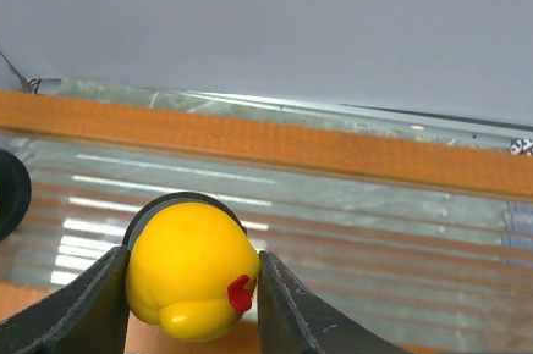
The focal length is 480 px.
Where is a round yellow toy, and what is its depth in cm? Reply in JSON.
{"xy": [194, 267], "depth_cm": 11.9}
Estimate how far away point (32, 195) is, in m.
0.206
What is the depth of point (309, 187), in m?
0.208
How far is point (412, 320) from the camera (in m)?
0.195
